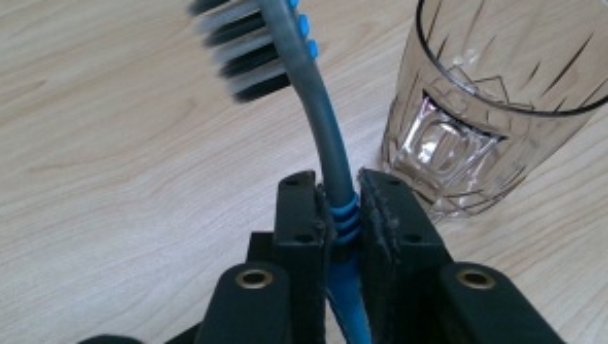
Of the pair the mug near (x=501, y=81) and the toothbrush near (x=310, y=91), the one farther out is the mug.
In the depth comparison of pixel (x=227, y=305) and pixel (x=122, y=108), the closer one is pixel (x=227, y=305).
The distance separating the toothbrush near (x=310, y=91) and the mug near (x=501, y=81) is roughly 18.0 cm.
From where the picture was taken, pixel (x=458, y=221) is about 23.7 cm away.
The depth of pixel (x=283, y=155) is 25.2 cm.
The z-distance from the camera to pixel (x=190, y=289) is 21.5 cm.
